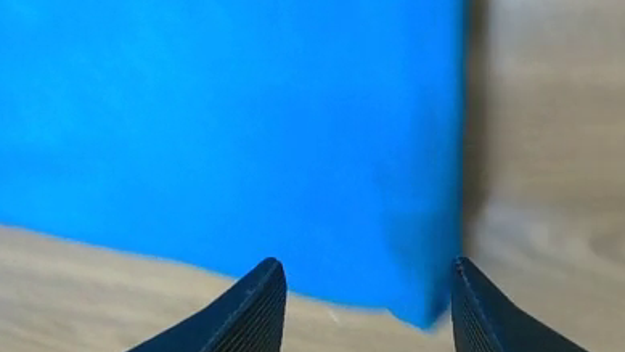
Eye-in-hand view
[INFO] the blue cloth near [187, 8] left-right offset from the gripper axis (cm): left 5.5
[INFO] remaining gripper advance to the blue cloth (cm): 8.4
